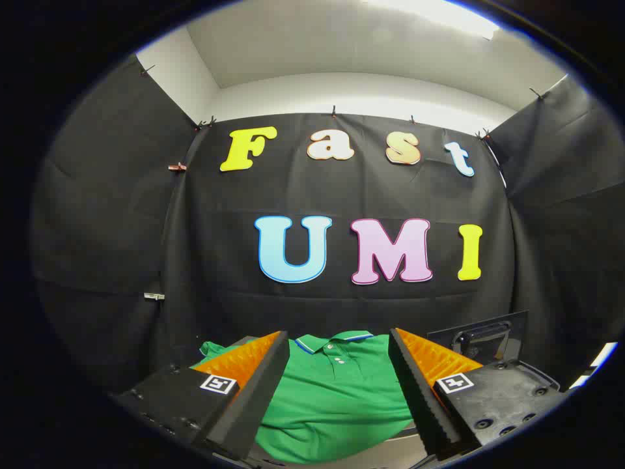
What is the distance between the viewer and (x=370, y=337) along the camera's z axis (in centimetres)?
33.4

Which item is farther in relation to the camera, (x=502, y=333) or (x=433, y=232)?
(x=433, y=232)

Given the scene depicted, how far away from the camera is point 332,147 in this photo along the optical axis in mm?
958

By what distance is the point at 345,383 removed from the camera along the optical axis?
0.205m

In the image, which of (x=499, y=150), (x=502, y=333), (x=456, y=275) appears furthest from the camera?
(x=499, y=150)

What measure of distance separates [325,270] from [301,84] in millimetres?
1401

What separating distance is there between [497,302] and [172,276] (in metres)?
1.706

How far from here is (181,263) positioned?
0.866 m

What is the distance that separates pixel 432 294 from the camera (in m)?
0.795

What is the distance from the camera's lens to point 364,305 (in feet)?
2.660

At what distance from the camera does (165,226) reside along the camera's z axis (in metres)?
0.861

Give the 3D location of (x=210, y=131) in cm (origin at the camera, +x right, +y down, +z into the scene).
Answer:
(-64.7, -70.6, 100.7)

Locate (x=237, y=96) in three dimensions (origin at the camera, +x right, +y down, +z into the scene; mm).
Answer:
(-582, -1100, 1082)

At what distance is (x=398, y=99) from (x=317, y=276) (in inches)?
54.81

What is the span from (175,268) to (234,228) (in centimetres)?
39.9

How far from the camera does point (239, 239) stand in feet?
2.902

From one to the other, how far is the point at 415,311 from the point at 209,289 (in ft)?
3.057

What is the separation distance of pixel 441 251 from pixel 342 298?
20.38 inches

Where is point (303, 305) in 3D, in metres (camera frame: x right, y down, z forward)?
(-0.046, 0.334, 0.826)

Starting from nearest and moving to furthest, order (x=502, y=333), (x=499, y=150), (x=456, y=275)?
(x=502, y=333), (x=456, y=275), (x=499, y=150)

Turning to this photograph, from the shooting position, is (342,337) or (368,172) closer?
(342,337)

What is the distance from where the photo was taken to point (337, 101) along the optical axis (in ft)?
3.420

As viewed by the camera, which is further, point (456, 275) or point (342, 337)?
point (456, 275)
